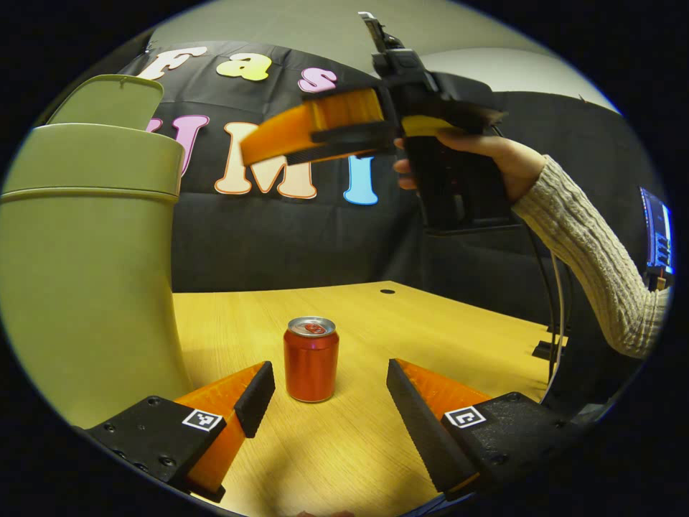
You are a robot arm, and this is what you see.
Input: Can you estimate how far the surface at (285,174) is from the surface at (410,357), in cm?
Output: 67.3 cm.
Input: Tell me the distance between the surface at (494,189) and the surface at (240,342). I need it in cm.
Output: 41.7 cm.
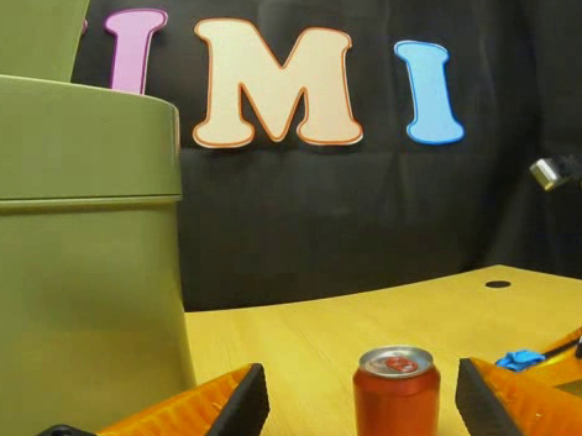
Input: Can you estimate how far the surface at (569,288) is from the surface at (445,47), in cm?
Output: 70.8 cm.
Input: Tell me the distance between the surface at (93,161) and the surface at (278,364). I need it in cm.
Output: 39.6 cm.
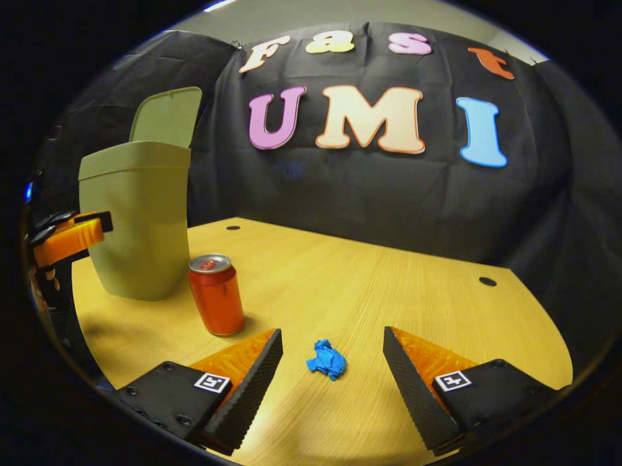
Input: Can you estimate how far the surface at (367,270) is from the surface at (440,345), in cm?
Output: 26.6 cm.
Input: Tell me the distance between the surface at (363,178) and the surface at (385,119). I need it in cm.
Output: 23.8 cm.
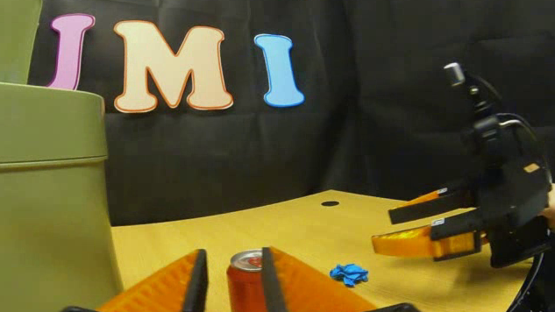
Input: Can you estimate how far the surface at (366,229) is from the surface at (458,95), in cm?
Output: 61.7 cm.
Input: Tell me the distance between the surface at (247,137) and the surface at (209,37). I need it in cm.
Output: 36.2 cm.
